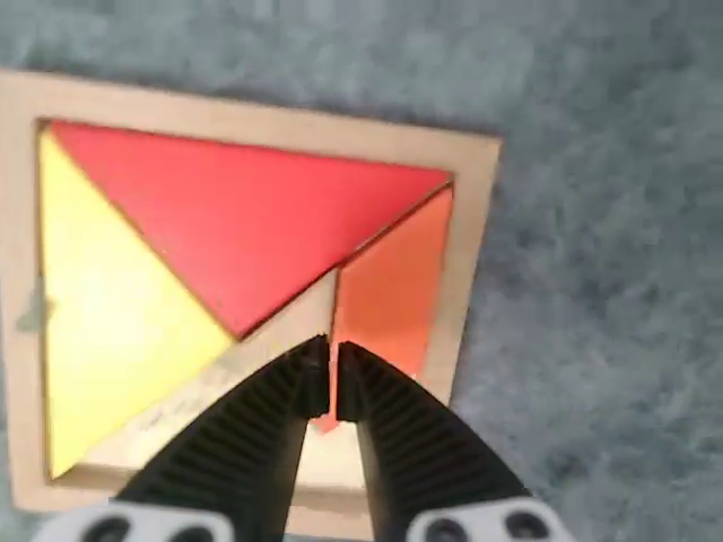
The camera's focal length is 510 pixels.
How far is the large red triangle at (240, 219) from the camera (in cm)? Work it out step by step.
Real size: about 4.7 cm
Edge pixels: (227, 329), (250, 145)
Size in the image = sqrt((250 - 227)^2 + (329 - 145)^2) = 185 px
Distance = focal length * real size / size in the image = 510 * 4.7 / 185 = 13.0 cm
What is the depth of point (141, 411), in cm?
13.9
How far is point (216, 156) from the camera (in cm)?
12.2
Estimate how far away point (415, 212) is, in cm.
12.8
